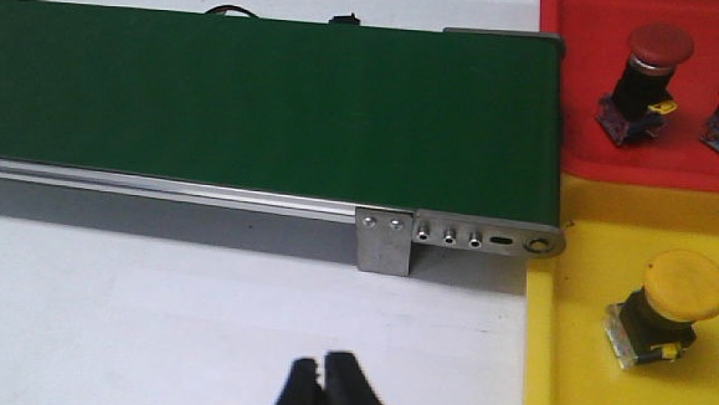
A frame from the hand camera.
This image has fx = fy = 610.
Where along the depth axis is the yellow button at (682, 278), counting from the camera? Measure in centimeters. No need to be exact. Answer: Its depth is about 30 cm.
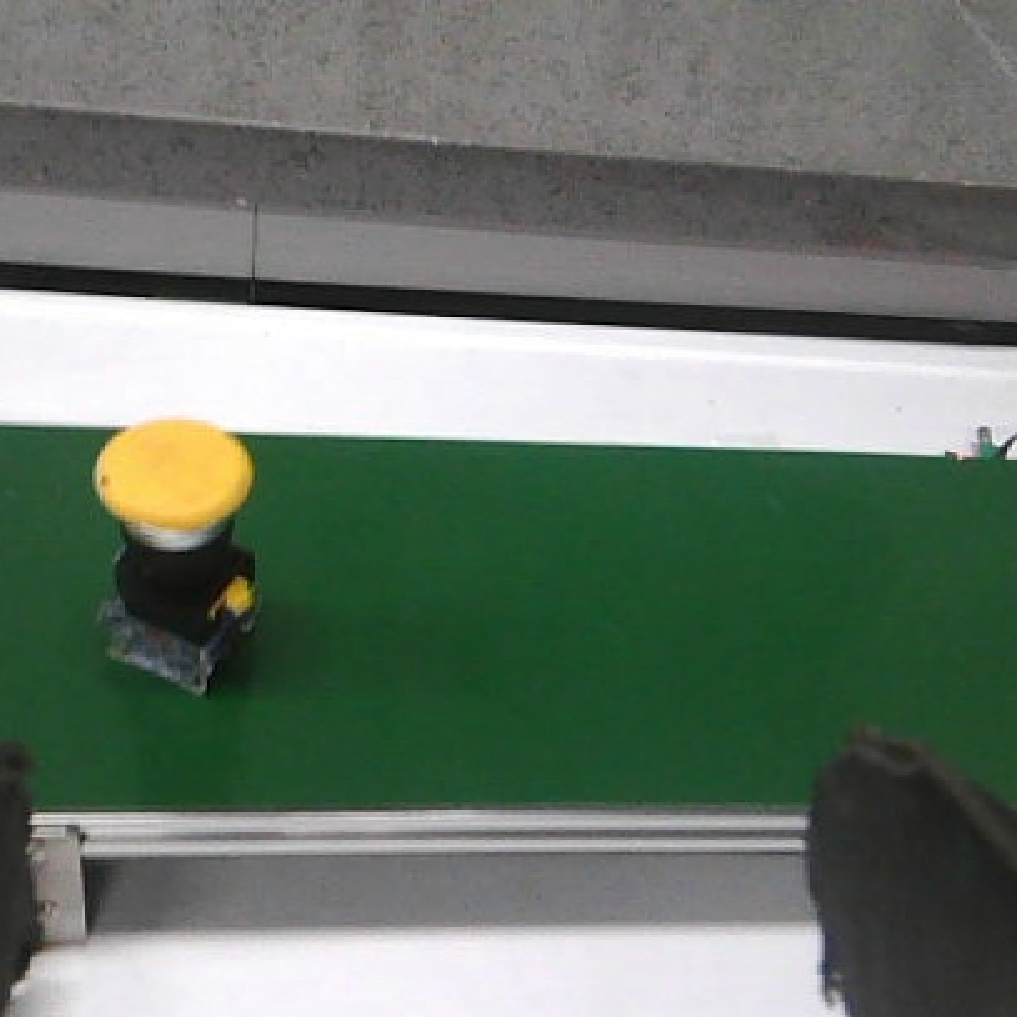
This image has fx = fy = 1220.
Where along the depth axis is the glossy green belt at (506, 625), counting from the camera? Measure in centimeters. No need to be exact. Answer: Its depth is about 38 cm.
